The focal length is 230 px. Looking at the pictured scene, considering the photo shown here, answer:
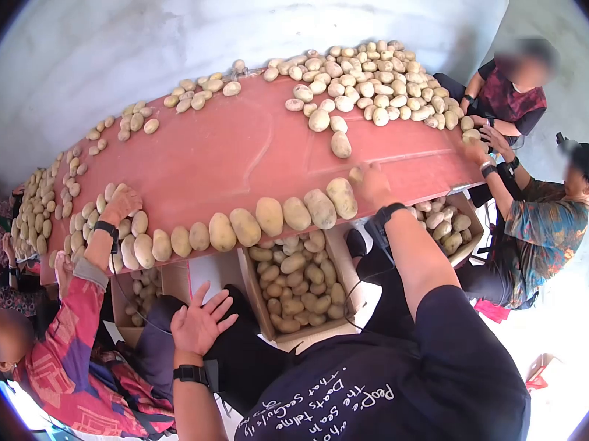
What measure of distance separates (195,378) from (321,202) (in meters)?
0.465

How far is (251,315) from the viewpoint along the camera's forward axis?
76.3cm

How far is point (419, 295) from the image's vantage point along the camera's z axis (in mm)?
311

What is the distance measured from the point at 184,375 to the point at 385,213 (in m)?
0.505

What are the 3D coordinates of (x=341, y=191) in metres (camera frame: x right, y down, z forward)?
(0.112, -0.071, 0.538)

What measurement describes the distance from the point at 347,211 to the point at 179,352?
1.591 feet

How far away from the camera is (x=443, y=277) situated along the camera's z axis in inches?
11.27

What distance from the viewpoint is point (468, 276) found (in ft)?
1.583

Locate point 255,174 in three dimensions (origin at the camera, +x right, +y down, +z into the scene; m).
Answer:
(-0.111, -0.129, 0.623)

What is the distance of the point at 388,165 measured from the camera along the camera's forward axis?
2.103ft

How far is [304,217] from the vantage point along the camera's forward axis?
20.89 inches

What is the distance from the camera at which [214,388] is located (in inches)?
12.22

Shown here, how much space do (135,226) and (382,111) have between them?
852 mm

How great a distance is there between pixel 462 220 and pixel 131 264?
3.795 ft

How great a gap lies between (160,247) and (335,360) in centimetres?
47.1

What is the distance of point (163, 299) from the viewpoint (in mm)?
514

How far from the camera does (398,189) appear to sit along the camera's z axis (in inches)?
23.73

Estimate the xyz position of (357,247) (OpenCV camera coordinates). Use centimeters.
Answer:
(24.9, 10.7, 86.9)

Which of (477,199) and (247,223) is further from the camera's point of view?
(477,199)
